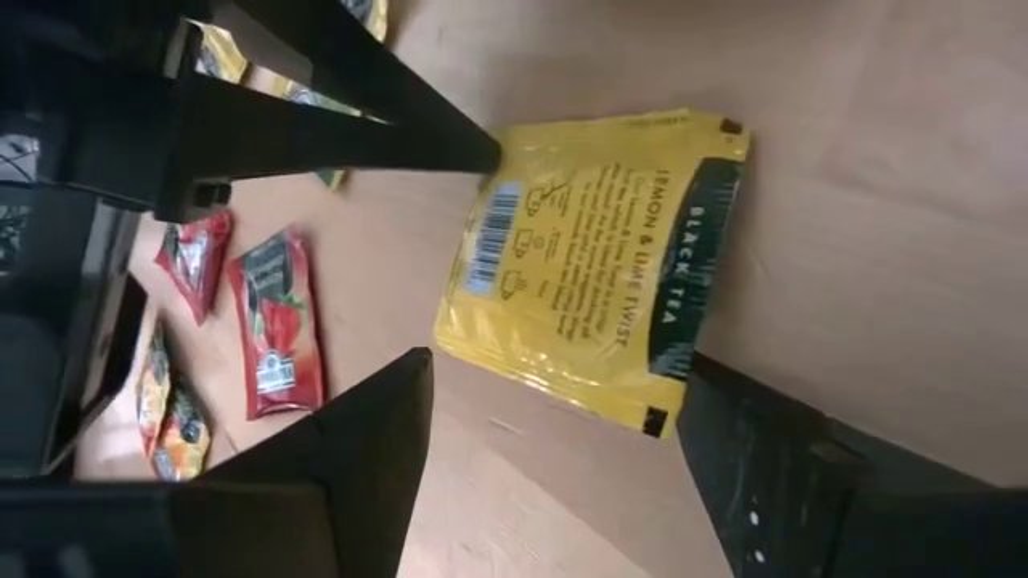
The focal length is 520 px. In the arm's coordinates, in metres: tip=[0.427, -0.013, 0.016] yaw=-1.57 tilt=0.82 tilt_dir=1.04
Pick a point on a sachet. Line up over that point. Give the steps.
Sachet: pixel (587, 241)
Where the gripper would land: (577, 371)
Offset right in the picture ≈ 0.000 m
Offset up in the picture ≈ 0.029 m
Picture right, in the arm's axes = (cos(yaw), sin(yaw)) = (cos(-1.57), sin(-1.57)) = (0.001, -1.000)
Picture up, in the arm's axes = (-sin(yaw), cos(yaw)) = (1.000, 0.001)
Move = offset right × picture right + offset up × picture up = 0.000 × (0.001, -1.000) + 0.029 × (1.000, 0.001) = (0.029, 0.000) m
Goal = tip + move = (0.427, -0.013) + (0.029, 0.000) = (0.456, -0.013) m
Length of the move = √(0.029² + 0.000²) = 0.029 m
Already lined up (within 0.02 m)? 0.029 ≥ 0.02, so no
